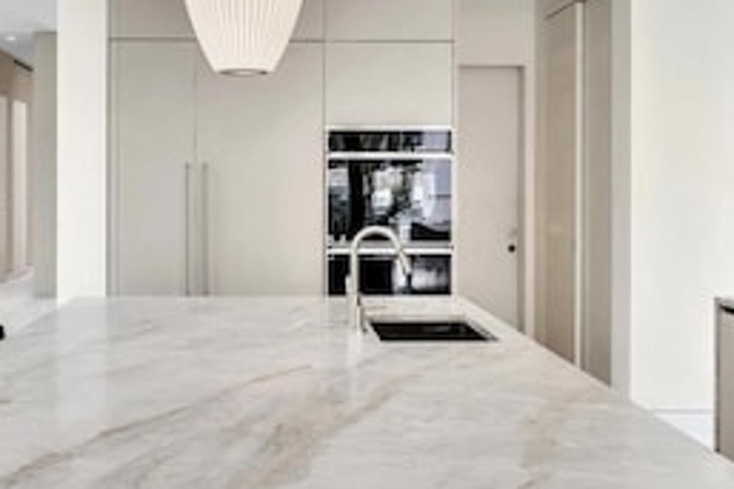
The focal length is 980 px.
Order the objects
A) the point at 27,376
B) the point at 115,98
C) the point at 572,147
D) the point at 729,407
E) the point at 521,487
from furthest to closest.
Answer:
the point at 572,147 → the point at 115,98 → the point at 729,407 → the point at 27,376 → the point at 521,487

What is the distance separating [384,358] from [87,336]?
858mm

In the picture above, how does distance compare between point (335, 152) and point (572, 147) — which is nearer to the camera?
point (335, 152)

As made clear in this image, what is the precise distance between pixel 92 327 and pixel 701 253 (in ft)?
11.1

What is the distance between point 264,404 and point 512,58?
532 centimetres

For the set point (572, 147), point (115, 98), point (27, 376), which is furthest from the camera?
point (572, 147)

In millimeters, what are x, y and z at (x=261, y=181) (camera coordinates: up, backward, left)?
(313, -4804, 532)

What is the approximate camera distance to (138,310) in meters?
3.24

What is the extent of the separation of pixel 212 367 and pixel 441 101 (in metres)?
2.95

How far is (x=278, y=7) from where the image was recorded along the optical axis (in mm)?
1988

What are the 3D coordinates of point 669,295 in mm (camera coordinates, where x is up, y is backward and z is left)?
(-256, -5117, -1523)

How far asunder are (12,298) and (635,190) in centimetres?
765

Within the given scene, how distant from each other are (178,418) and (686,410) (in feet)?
13.2

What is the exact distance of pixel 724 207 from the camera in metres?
5.10

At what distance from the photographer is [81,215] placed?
4.74m

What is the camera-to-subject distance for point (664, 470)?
1.46 m

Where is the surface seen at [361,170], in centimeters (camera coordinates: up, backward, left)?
(37, -484, 4)

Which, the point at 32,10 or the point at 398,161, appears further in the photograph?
the point at 32,10

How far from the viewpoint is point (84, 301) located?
3515mm

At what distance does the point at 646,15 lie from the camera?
199 inches

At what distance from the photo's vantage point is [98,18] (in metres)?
4.72

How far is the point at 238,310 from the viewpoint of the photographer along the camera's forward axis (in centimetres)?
326

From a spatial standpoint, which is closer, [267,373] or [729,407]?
[267,373]
